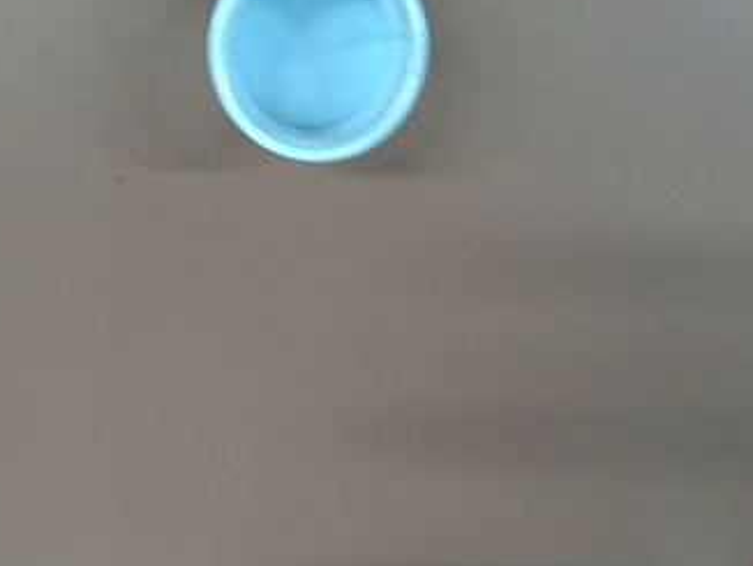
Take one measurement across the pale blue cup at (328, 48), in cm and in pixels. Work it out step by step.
Physical size ~ 9.5 cm
Edges: (206, 48), (430, 48)
Apparent size = 430 - 206 = 224 px
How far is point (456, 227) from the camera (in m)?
0.499
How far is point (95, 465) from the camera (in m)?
0.560
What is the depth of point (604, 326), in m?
0.520
